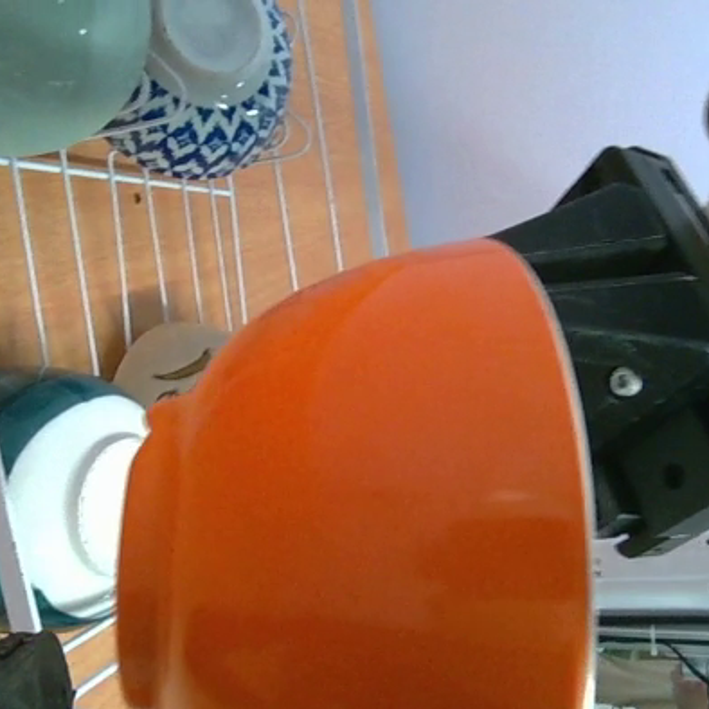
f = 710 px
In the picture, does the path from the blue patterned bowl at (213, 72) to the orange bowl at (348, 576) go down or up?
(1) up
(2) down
2
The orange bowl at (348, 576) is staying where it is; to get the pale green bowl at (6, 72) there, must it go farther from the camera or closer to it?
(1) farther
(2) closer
2
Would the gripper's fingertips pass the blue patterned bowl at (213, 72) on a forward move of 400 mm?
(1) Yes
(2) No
1
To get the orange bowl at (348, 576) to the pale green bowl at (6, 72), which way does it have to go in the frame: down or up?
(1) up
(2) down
1
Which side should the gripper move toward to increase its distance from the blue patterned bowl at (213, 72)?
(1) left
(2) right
2
